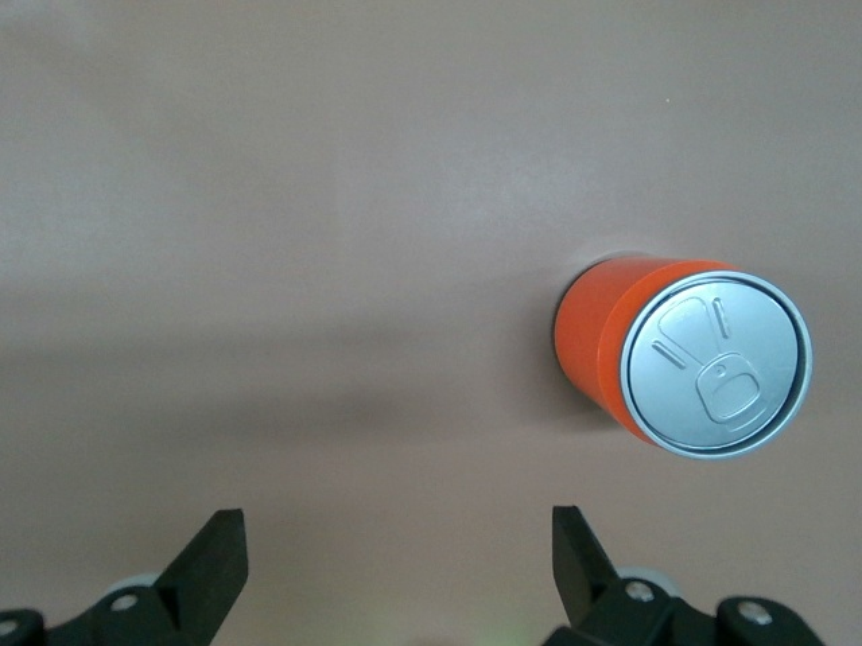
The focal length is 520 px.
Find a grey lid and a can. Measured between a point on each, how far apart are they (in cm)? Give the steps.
Grey lid: pixel (717, 350), depth ≈ 43.8 cm
Can: pixel (690, 349), depth ≈ 43.9 cm
Gap across the image ≈ 2.3 cm
Depth gap = 43.9 - 43.8 = 0.1 cm
Total distance = √(gap across the image² + depth gap²) = √(2.3² + 0.1²) = 2.3 cm
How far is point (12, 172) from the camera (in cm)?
61.0
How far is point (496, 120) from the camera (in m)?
0.605
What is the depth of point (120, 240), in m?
0.623
